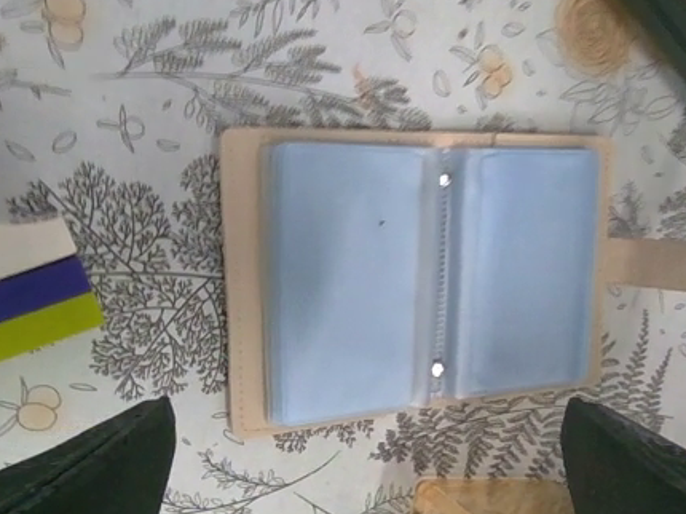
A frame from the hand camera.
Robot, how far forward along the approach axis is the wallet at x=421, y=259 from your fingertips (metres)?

That'd be 0.10m.

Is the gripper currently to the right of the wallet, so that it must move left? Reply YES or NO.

NO.

